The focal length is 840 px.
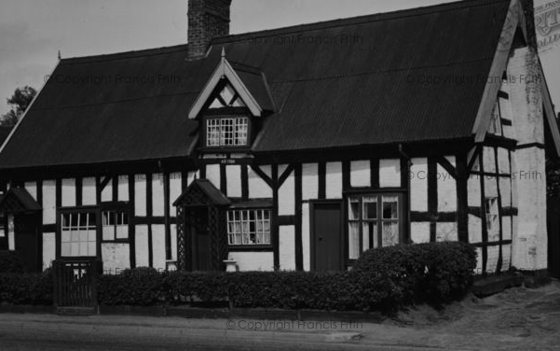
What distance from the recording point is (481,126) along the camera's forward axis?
21310 millimetres

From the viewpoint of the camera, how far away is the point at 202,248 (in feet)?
82.1

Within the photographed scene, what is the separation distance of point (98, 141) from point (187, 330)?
482 inches

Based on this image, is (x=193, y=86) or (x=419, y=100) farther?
(x=193, y=86)

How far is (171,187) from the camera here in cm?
2567

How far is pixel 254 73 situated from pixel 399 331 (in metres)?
12.0

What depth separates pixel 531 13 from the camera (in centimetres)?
2505

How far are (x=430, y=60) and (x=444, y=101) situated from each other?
6.71 ft

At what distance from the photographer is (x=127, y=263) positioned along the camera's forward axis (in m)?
26.3

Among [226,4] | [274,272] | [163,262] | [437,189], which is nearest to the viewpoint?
[274,272]

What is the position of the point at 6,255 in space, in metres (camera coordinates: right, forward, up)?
(-8.50, 26.41, -2.48)

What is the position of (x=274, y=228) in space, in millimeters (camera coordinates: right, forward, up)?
(-158, 23867, -1489)

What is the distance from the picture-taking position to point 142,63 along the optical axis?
30736 mm

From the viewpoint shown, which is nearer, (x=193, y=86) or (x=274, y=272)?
(x=274, y=272)

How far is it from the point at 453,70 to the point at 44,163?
13640 millimetres

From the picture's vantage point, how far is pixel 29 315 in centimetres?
2021

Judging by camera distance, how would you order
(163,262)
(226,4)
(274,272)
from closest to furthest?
1. (274,272)
2. (163,262)
3. (226,4)

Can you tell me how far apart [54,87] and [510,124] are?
17.0m

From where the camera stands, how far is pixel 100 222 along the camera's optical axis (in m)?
26.8

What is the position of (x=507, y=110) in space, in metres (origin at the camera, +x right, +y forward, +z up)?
(6.61, 24.41, 1.88)

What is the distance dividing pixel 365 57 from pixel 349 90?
1.48m

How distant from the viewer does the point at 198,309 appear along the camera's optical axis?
1866 cm

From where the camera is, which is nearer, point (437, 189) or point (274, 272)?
point (274, 272)
